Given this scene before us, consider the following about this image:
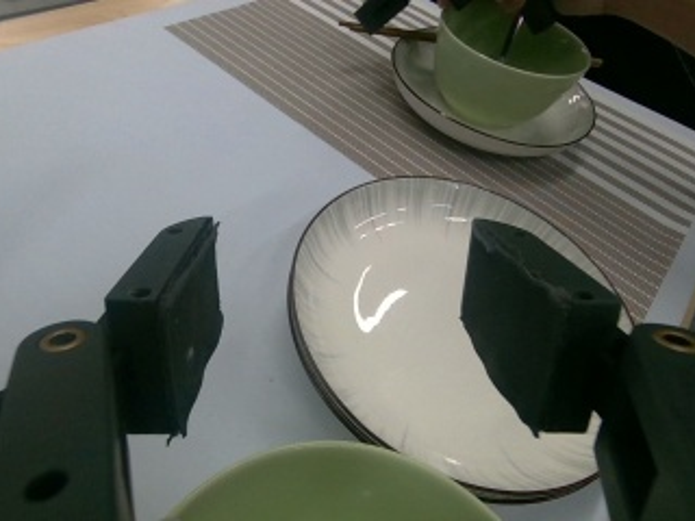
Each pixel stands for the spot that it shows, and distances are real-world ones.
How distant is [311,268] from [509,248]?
0.517 feet

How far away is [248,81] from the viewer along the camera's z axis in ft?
1.287

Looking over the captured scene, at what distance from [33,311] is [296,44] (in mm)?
339

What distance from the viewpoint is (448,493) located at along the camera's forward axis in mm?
150

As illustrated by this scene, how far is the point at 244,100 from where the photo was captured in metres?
0.374

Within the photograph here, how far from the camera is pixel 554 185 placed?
38.7 cm

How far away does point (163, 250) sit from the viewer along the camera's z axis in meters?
0.087

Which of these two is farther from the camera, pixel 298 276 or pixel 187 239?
pixel 298 276

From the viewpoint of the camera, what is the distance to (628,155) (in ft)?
1.445

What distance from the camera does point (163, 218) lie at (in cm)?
28.3

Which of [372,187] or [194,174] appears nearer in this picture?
[372,187]

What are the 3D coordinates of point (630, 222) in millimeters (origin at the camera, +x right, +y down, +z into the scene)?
(217, -29, 378)

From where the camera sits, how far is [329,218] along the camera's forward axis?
263 millimetres

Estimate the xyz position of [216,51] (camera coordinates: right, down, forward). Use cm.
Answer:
(-11.8, -18.8, 41.2)

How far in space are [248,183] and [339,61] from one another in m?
0.193

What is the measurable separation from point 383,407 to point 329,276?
0.074 m

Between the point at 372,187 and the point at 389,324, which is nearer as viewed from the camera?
the point at 389,324

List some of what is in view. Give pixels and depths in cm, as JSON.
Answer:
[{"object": "white plate", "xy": [415, 348], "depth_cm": 25.3}]
